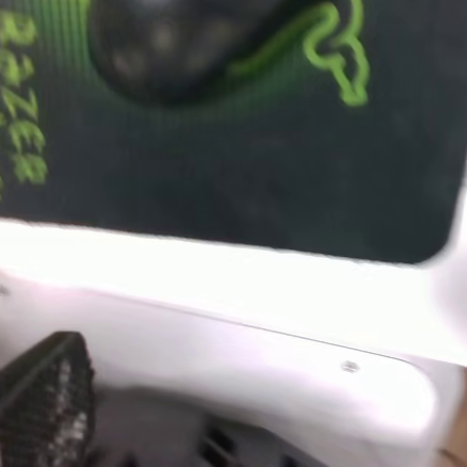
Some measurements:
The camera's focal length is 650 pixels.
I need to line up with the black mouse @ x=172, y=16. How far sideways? Left: 4.5 centimetres
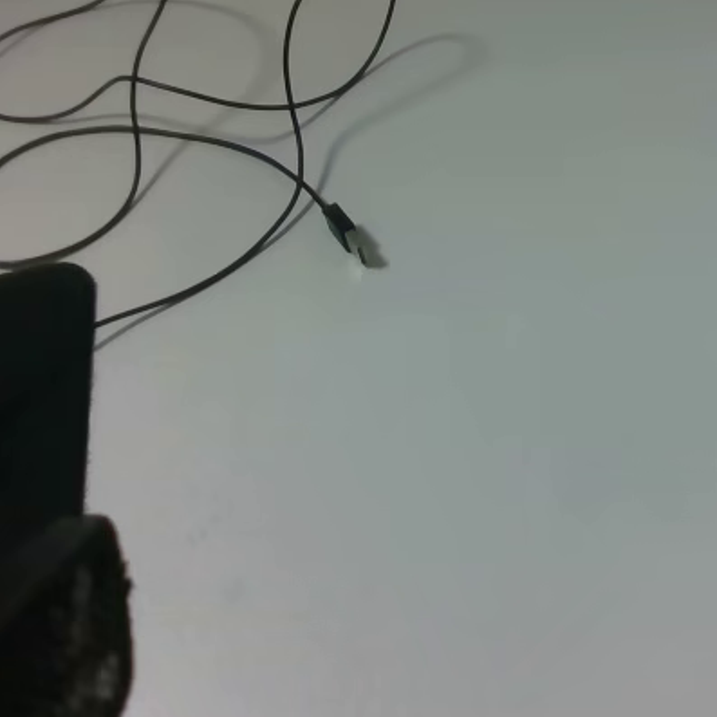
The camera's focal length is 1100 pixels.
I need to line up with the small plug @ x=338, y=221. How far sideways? Left: 6.7 centimetres
